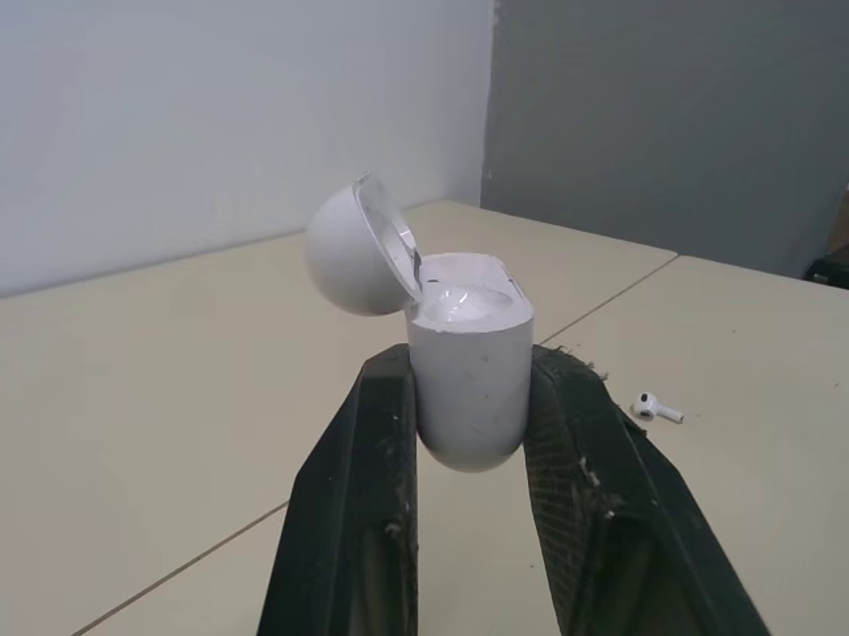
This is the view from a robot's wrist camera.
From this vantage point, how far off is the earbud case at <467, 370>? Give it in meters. 0.077 m.
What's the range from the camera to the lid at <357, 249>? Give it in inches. 3.0 in.
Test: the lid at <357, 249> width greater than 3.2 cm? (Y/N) N.
